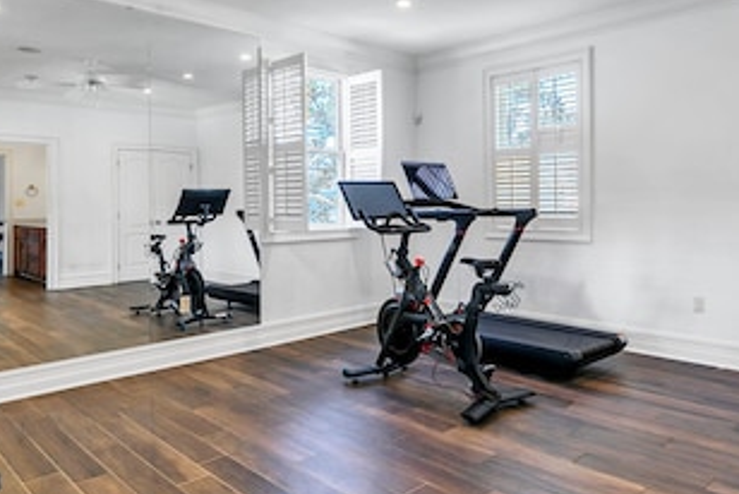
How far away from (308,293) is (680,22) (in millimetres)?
3971

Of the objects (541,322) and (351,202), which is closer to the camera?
(351,202)

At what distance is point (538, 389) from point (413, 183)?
167cm

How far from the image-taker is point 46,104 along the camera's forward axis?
4567 mm

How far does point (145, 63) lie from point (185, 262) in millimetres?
1660

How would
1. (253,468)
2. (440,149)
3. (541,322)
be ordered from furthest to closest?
(440,149)
(541,322)
(253,468)

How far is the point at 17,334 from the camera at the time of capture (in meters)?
4.30

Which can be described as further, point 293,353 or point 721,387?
point 293,353

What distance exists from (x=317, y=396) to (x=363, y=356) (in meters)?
1.12

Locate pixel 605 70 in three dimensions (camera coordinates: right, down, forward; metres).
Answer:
(2.07, -1.54, 5.17)

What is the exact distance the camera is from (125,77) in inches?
189

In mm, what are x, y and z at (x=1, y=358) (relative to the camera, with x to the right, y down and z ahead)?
(-2426, 732, 4052)

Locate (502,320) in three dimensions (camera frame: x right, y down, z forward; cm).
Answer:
(121, 66, 542)

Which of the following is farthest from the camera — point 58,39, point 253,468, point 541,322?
point 541,322

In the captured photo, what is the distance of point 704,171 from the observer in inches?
183

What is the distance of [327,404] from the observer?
3.88 metres

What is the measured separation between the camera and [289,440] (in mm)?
3308

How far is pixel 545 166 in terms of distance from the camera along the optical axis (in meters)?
5.61

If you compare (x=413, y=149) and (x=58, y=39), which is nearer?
(x=58, y=39)

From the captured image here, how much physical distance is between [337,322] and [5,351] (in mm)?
2873

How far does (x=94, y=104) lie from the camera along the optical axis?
15.6 ft

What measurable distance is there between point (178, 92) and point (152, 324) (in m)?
1.94

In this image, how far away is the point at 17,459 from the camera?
3062 millimetres
